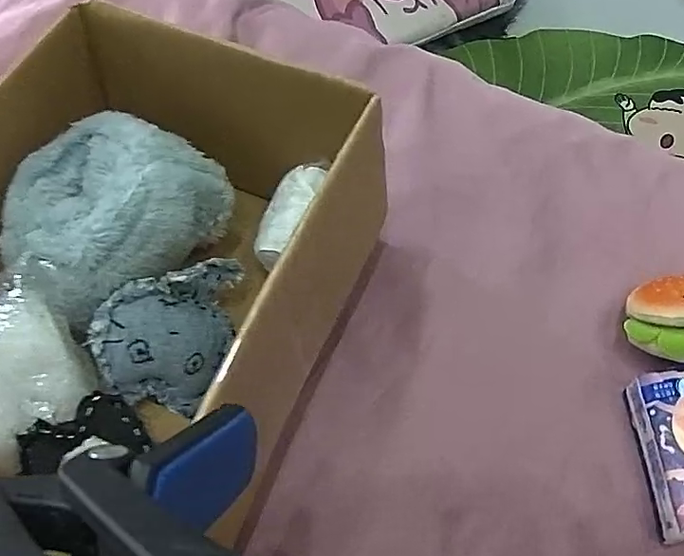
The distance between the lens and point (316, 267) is 9.5 in.
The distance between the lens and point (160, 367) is 10.5 in.
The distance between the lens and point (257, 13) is 15.4 in.
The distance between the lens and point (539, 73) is 37.8 in.
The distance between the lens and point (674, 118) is 36.3 in.
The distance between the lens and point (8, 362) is 9.6 in.
